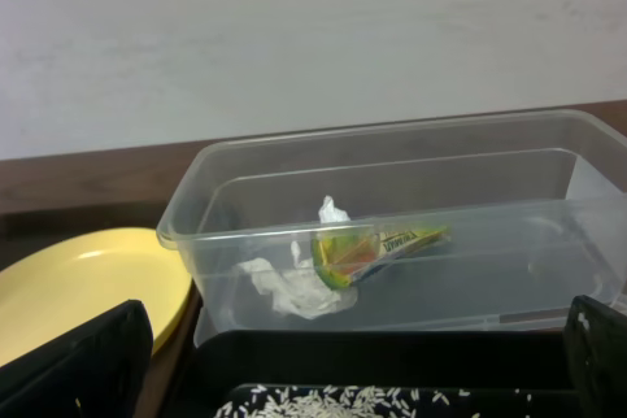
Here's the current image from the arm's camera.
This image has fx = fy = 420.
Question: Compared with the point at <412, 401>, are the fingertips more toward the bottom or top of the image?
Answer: The fingertips are nearer the top of the image than the point at <412, 401>.

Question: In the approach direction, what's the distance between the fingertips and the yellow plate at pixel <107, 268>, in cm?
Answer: 24.1 centimeters in the pointing direction.

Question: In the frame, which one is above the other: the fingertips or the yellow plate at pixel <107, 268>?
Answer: In the frame, the yellow plate at pixel <107, 268> is above the fingertips.

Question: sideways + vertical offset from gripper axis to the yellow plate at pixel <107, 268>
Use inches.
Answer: Move the gripper 8.8 inches left and 6.2 inches down.

